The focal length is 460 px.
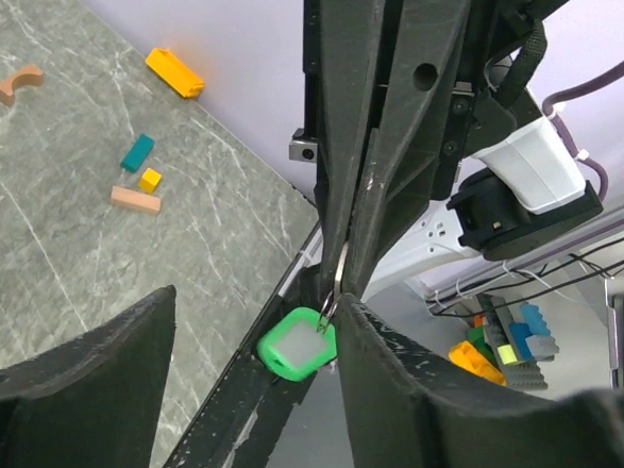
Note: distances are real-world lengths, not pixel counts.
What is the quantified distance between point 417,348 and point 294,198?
2.674 ft

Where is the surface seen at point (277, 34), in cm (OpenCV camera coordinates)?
(-5.9, -33.7, 77.9)

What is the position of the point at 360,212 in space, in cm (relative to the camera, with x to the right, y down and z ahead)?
(1.6, -0.7, 15.4)

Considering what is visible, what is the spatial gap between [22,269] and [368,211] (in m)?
0.56

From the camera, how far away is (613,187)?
30.38 inches

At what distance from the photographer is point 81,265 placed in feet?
1.98

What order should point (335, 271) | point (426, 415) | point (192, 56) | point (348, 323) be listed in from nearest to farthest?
point (426, 415) → point (348, 323) → point (335, 271) → point (192, 56)

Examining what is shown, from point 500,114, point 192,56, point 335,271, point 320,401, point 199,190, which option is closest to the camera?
point 335,271

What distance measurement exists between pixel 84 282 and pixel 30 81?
13.55 inches

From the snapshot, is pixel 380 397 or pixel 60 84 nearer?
pixel 380 397

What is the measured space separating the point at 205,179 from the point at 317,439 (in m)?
0.47

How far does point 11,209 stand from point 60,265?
0.10 meters

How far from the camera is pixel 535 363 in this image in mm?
899

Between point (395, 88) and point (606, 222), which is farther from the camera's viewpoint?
point (606, 222)

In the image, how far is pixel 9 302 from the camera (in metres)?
0.53

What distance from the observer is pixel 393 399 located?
0.08 m

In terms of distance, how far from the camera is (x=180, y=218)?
731 millimetres

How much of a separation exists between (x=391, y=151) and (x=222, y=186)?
2.251ft

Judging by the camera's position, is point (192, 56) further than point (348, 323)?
Yes

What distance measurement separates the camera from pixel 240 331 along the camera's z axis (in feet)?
2.29

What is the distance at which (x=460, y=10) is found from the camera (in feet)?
0.51

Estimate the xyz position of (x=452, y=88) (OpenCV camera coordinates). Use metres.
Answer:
(0.053, -0.055, 0.181)

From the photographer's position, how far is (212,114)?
91.4 cm
